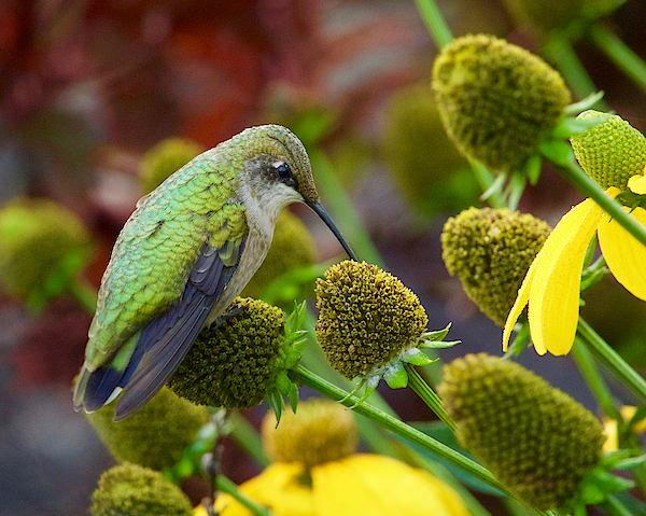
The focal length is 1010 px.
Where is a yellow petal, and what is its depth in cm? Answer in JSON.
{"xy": [561, 279], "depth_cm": 16.7}
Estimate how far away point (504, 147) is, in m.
0.174
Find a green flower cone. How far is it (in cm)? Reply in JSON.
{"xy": [522, 429], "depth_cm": 15.2}
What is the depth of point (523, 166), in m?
0.178
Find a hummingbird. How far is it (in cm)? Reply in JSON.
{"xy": [190, 261], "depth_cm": 19.9}
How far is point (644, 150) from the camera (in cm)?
18.3
